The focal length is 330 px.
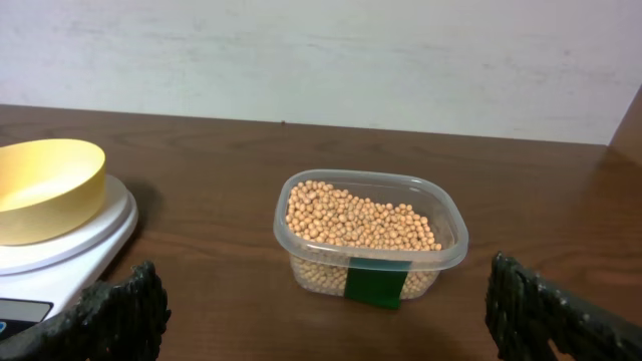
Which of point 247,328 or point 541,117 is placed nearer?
point 247,328

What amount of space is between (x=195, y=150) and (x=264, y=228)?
0.212 meters

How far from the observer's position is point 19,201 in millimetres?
307

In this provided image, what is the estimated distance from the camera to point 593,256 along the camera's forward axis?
360mm

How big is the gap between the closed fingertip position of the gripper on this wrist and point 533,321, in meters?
0.053

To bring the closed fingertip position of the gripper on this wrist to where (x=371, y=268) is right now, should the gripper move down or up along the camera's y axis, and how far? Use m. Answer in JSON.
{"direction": "down", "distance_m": 0.031}

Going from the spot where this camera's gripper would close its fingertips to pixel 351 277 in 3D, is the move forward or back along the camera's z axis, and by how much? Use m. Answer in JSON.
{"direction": "forward", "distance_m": 0.166}

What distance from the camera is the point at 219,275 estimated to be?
299mm

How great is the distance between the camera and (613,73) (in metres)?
0.562

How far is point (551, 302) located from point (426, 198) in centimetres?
25.9

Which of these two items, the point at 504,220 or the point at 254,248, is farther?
the point at 504,220

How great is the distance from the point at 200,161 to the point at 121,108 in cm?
25.0

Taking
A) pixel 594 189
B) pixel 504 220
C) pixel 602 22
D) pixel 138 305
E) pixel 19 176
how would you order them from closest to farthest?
pixel 138 305 → pixel 19 176 → pixel 504 220 → pixel 594 189 → pixel 602 22

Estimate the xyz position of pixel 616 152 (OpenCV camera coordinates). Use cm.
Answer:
(55.5, -4.8, 60.0)

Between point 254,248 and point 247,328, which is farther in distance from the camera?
point 254,248

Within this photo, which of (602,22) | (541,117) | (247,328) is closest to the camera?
(247,328)

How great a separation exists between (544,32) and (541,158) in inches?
8.21

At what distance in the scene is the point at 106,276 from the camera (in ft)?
0.952

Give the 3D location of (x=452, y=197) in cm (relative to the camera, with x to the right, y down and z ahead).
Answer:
(18.3, 2.5, 44.0)

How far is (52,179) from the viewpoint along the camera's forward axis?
12.76 inches

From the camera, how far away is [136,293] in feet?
0.277

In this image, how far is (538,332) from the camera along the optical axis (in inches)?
2.66

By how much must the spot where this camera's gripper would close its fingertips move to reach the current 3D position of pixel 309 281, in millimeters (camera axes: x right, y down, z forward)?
(-7, 52, 182)

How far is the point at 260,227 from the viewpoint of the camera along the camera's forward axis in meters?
0.360

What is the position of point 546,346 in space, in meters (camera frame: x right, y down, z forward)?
(0.046, 0.034, 0.065)

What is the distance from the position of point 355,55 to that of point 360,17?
2.30 inches

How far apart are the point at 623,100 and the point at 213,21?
2.413 ft
